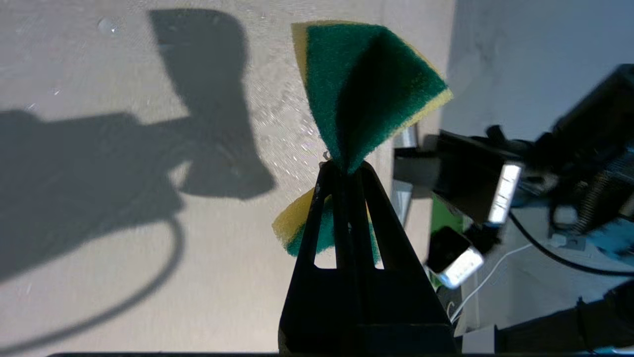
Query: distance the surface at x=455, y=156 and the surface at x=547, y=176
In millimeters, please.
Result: They're about 83mm apart.
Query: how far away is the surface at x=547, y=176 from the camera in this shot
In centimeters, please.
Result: It's roughly 26.5cm from the lens.
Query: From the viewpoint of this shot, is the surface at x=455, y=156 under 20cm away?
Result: no
